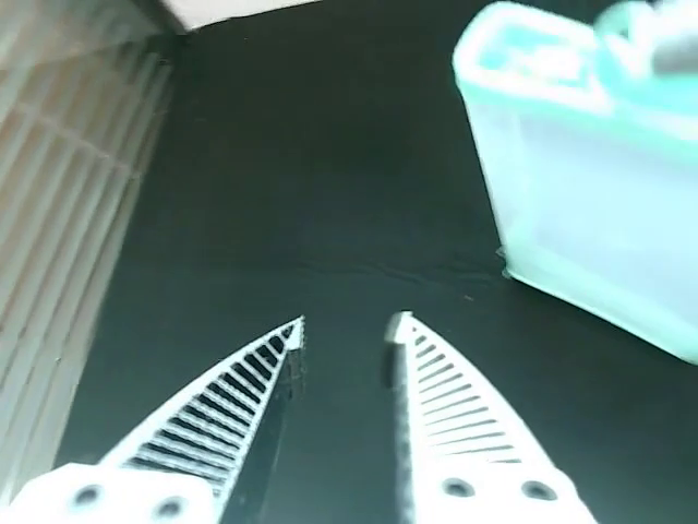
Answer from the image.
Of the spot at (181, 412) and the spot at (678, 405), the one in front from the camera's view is the spot at (181, 412).
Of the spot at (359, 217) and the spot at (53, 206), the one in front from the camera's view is the spot at (359, 217).
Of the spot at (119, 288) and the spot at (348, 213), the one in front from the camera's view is the spot at (348, 213).
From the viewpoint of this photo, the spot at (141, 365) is 45.1 cm away.
